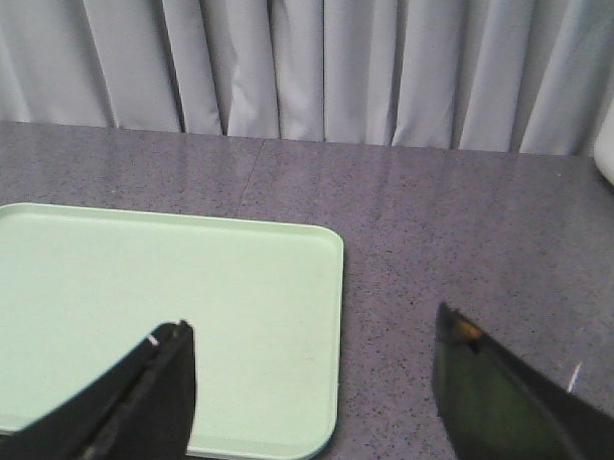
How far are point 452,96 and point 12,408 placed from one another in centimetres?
61.5

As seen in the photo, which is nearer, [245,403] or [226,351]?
[245,403]

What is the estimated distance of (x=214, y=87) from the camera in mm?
729

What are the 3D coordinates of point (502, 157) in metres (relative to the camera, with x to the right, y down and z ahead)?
(0.281, -0.104, 0.717)

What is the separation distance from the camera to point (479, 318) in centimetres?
43.0

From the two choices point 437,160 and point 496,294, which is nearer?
point 496,294

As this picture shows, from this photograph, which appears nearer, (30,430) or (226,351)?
(30,430)

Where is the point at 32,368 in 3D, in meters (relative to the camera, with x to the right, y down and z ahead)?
(-0.200, 0.101, 0.366)

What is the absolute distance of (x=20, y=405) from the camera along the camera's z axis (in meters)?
0.34

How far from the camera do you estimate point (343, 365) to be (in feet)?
1.25

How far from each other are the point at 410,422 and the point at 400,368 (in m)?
0.05

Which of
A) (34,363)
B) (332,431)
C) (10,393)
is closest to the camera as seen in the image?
(332,431)

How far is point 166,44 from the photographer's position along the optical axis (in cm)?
69.6

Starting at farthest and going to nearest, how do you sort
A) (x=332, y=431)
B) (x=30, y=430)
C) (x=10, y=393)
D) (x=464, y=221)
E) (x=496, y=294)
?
(x=464, y=221)
(x=496, y=294)
(x=10, y=393)
(x=332, y=431)
(x=30, y=430)

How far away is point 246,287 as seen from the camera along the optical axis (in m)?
0.45

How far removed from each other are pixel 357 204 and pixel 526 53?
315mm

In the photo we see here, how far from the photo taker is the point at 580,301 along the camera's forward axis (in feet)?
1.49

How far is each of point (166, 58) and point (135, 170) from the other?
0.587ft

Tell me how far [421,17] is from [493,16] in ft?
0.29

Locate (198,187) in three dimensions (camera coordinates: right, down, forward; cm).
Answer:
(-13.4, -5.2, 61.3)

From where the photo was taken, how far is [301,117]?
0.73 meters

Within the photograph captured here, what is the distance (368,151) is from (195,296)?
14.96 inches

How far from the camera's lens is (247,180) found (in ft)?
2.07
